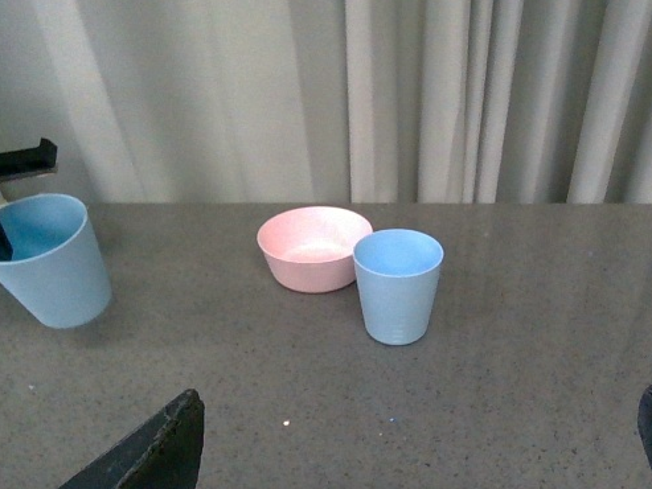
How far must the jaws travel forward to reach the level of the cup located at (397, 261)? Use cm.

35.5

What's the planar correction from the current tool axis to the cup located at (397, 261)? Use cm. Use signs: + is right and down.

1.0, 15.5

